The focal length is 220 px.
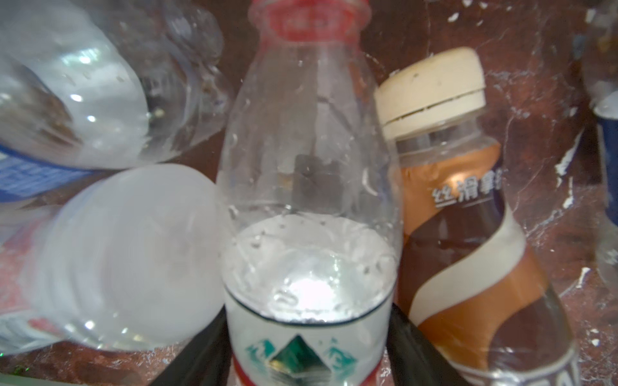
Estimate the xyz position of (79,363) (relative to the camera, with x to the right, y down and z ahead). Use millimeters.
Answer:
(-168, 118, 159)

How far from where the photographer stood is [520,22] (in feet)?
0.274

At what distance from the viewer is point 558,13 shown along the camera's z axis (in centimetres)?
8.2

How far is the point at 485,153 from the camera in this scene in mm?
67

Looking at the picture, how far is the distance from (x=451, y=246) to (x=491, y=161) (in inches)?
1.10

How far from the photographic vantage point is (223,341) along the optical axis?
81mm

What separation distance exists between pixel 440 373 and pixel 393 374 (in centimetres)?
3.2

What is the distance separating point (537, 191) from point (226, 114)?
0.494 feet

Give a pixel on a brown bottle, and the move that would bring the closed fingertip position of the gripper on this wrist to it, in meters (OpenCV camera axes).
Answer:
(468, 234), offset (0.052, -0.038, -0.026)

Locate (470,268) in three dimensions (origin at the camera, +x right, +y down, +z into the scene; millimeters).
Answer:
(52, 23, 70)

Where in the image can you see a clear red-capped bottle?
[307, 150]

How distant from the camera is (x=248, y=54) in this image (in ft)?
0.302

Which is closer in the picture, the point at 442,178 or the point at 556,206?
the point at 442,178

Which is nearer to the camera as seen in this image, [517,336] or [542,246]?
[517,336]

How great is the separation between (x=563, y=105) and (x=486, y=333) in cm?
9.5

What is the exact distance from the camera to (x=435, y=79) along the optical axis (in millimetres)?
67

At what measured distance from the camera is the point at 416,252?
0.261ft

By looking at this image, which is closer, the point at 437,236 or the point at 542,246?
the point at 437,236

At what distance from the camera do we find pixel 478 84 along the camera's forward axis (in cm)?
6.7
